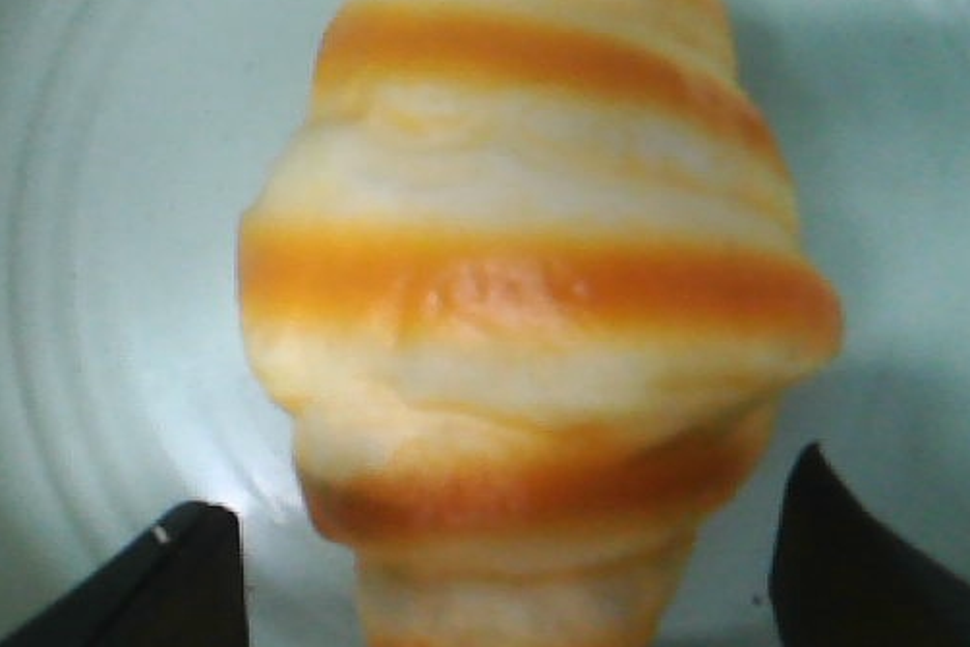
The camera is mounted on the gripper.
how much do we translate the arm in the plane normal to the approach direction to target the bread -> 3 mm right / 35 mm up
What advance is still needed to bring the fingertips level with the plate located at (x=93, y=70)? -> 60 mm
Find the left/right offset of the plate relative to the tips of the gripper. -> 67 mm left
